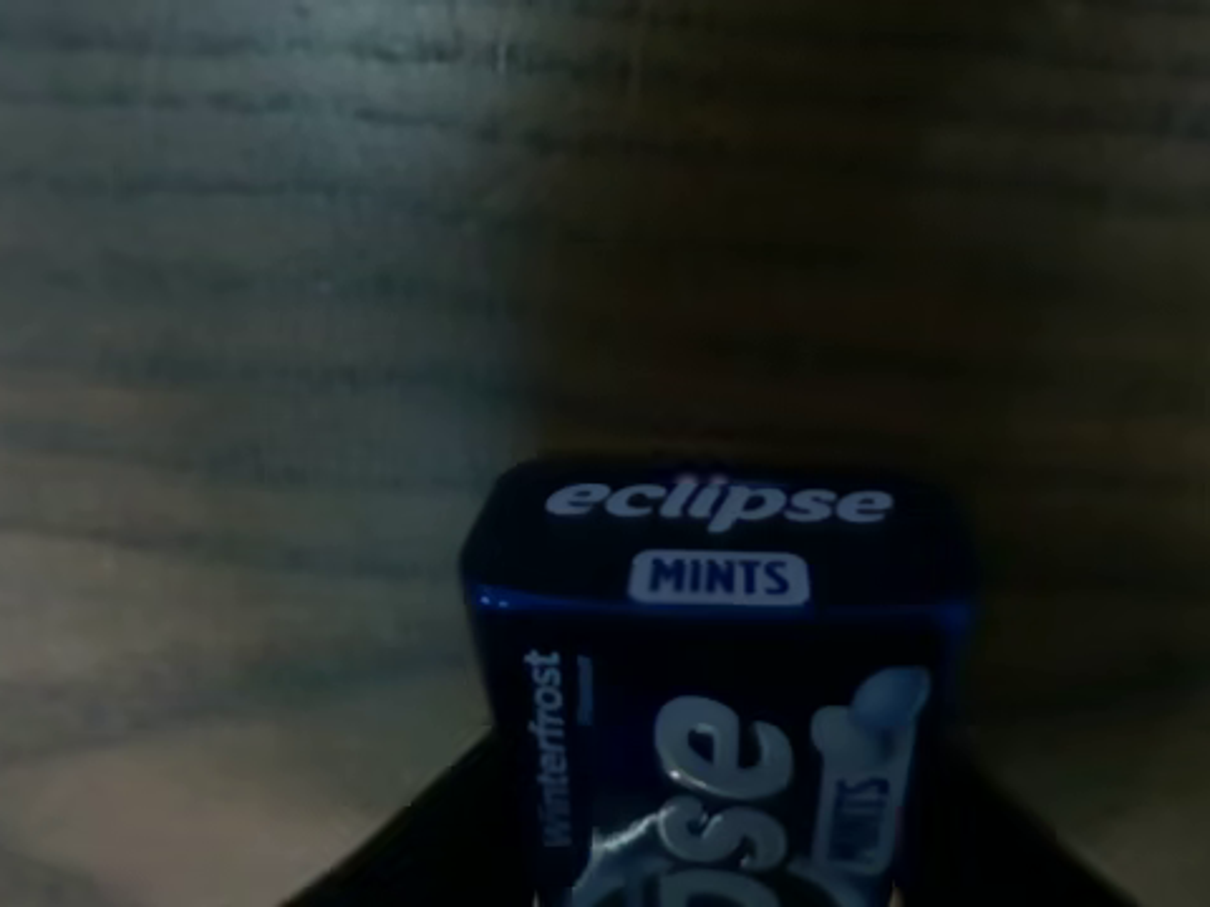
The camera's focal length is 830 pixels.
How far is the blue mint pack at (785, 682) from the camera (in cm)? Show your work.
Physical size ≈ 3.5 cm
Edges: (487, 682), (949, 682)
Size in the image = 949 - 487 = 462 px
Distance = focal length · physical size / size in the image = 830 · 3.5 / 462 = 6.3 cm
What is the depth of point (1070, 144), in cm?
6.5
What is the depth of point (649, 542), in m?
0.065
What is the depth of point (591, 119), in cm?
6.4
